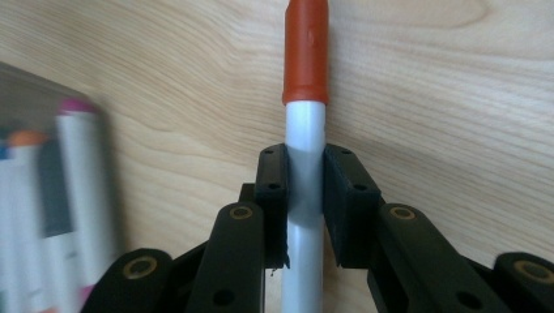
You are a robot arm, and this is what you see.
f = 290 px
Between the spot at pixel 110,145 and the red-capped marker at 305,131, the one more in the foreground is the red-capped marker at 305,131.
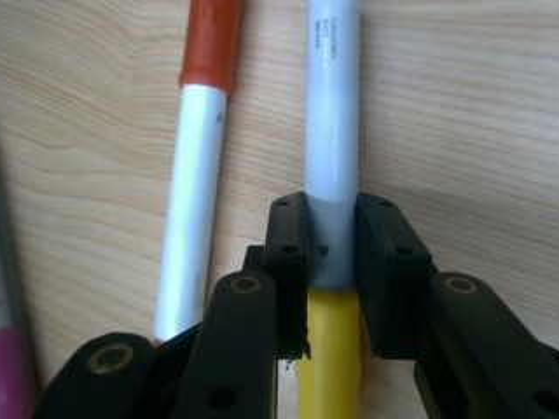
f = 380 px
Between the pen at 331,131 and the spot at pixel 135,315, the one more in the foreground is the pen at 331,131.
